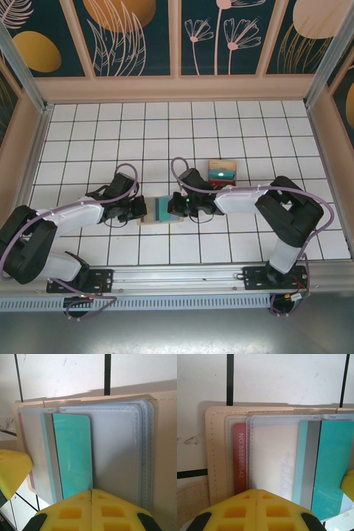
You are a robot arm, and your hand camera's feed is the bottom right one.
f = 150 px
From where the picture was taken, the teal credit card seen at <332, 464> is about 124 mm away.
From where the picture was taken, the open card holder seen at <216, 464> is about 81 mm away.
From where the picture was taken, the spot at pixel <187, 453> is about 75 mm away.
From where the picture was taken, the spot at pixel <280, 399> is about 98 mm away.
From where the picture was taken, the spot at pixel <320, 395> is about 116 mm away.
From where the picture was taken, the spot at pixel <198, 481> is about 80 mm away.
